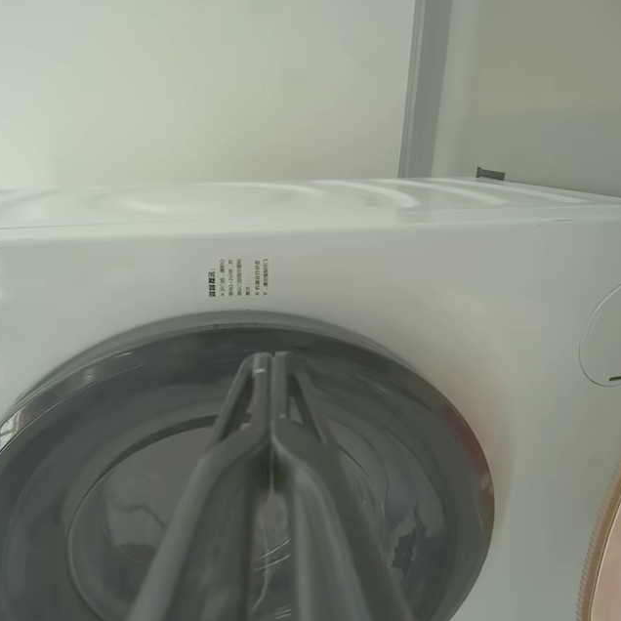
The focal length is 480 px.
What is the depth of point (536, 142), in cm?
68.9
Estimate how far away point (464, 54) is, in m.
0.84
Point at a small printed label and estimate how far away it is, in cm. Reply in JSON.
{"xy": [236, 277], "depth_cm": 37.8}
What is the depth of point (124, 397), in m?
0.38
